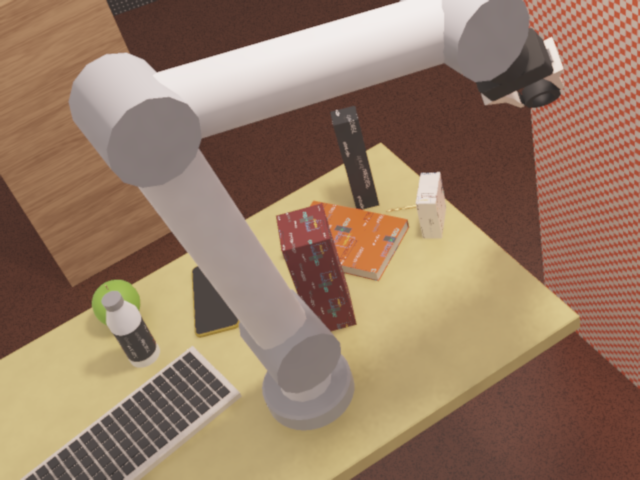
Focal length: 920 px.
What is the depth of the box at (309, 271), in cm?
131.7
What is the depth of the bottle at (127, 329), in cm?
135.1
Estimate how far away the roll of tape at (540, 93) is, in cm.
118.3
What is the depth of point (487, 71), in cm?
100.0
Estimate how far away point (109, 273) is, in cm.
274.2
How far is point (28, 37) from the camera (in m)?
2.245
